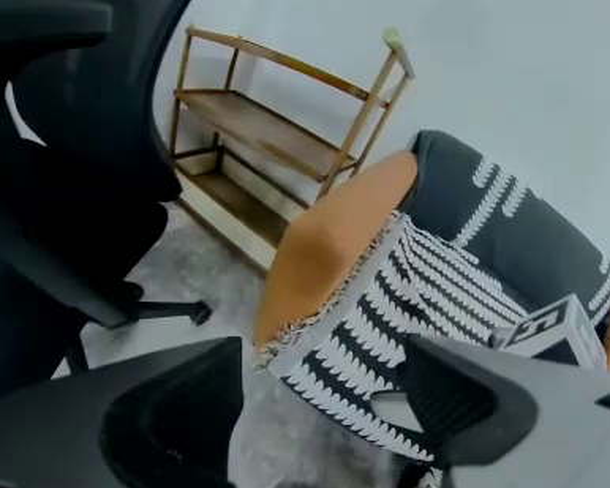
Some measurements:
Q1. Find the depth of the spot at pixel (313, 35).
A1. It's roughly 680 millimeters from the lens.

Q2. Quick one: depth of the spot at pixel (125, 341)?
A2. Estimated at 540 millimeters.

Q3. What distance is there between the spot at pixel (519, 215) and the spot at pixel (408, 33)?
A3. Best guess: 669 millimeters.

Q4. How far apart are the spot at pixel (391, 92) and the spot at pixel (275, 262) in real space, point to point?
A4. Straight line: 702 millimeters.

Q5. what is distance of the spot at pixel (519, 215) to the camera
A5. It's about 570 millimeters away.

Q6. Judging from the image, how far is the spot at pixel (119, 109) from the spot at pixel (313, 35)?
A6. 770 millimeters or so.

